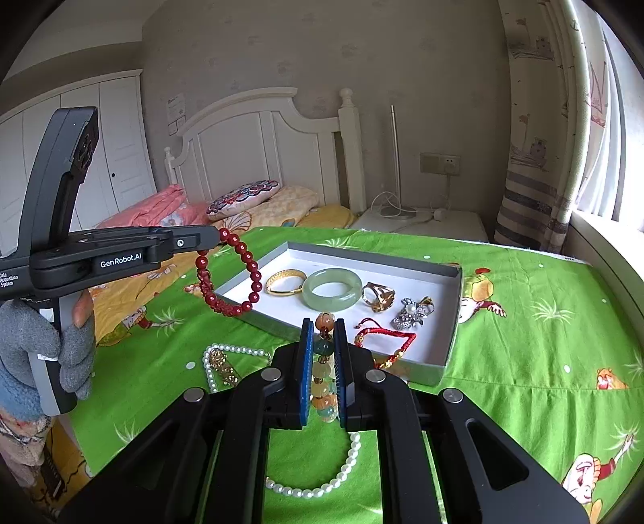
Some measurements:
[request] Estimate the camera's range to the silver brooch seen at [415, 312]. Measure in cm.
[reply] 26.2
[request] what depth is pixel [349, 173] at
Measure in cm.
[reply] 107.4
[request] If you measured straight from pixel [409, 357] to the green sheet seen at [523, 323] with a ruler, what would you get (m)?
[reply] 0.160
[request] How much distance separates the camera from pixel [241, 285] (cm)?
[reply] 35.4
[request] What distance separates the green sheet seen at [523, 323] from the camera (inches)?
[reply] 8.8
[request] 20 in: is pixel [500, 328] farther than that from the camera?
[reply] No.
